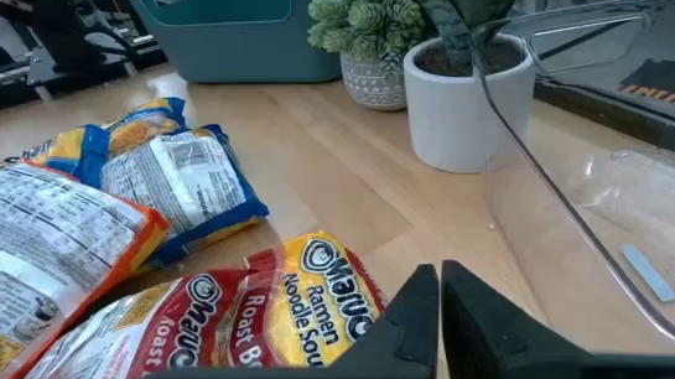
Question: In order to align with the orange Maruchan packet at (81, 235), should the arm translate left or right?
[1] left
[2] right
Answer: 1

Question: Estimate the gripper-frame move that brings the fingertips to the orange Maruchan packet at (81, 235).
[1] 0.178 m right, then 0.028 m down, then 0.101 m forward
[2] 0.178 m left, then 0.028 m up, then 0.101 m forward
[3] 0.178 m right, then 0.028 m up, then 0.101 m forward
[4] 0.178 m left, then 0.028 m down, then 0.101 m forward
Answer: 4

